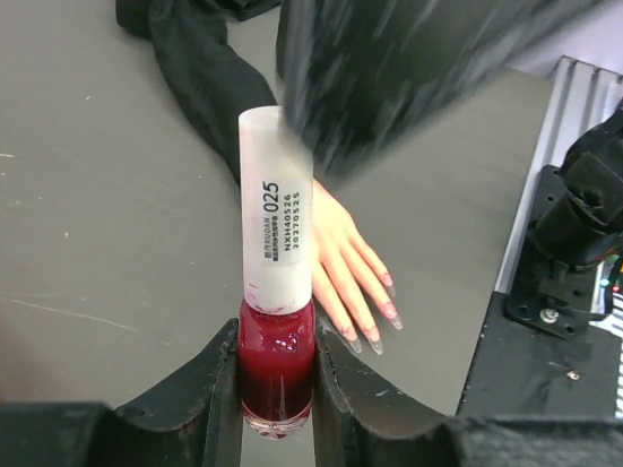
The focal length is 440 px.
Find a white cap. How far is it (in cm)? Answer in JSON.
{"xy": [277, 175], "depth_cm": 8.2}
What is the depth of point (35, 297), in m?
0.378
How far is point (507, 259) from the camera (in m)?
0.420
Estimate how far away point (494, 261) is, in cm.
41.8
